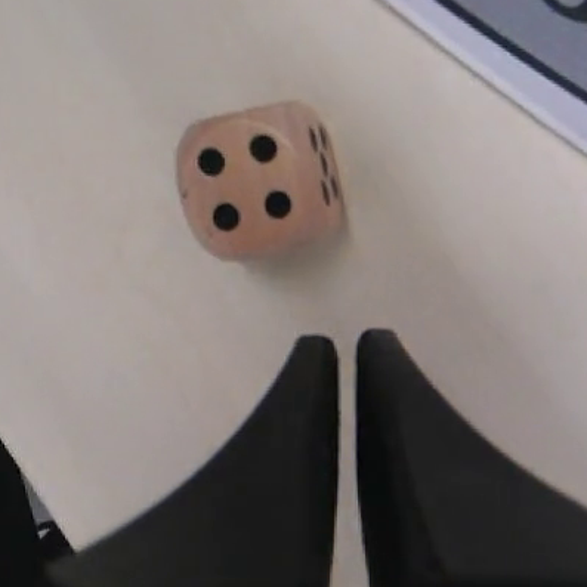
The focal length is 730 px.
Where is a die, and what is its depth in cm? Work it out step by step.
Position in the image: (260, 181)
Edge pixels: (181, 201), (337, 167)
Size in the image = sqrt((337 - 181)**2 + (201 - 167)**2) = 160 px
Real size ~ 3.6 cm
Depth = focal length * real size / size in the image = 730 * 3.6 / 160 = 16.4 cm
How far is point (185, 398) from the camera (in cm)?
18.6
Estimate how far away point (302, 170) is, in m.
0.15
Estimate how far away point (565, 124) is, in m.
0.16
